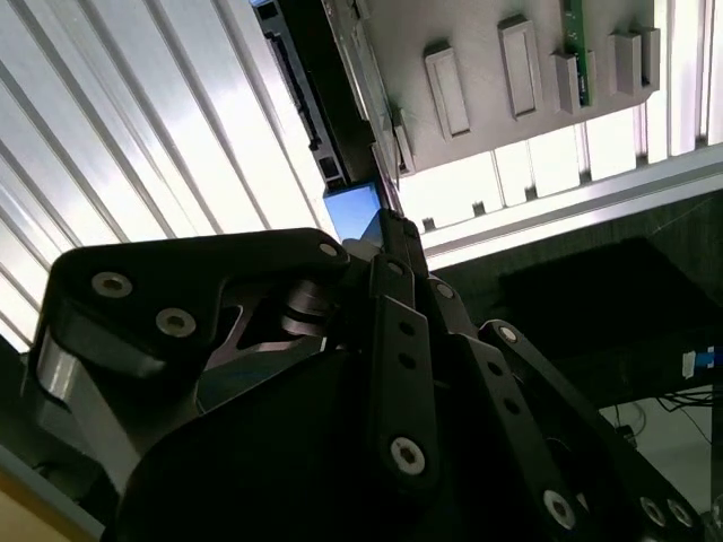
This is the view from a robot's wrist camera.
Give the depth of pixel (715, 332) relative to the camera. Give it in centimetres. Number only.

95.4

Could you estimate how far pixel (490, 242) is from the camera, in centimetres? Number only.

35.7

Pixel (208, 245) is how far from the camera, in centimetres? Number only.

9.5

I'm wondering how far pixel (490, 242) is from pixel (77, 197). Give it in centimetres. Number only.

32.6

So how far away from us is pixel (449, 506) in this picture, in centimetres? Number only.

6.8

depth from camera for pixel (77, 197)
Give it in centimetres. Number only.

34.5

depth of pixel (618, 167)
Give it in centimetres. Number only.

32.1

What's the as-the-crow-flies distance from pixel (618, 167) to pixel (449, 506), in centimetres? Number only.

32.6

